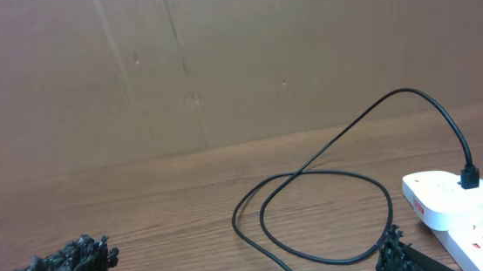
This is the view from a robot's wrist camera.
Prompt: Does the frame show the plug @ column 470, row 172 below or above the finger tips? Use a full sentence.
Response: In the frame, the plug @ column 470, row 172 is above the finger tips.

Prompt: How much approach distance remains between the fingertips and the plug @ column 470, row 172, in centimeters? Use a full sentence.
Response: The approach-axis offset between the TCP and the plug @ column 470, row 172 is 16 centimeters.

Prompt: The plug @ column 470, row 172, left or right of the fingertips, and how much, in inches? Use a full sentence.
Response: In the left-right direction, the plug @ column 470, row 172 is displaced from the claw by 8 inches right.

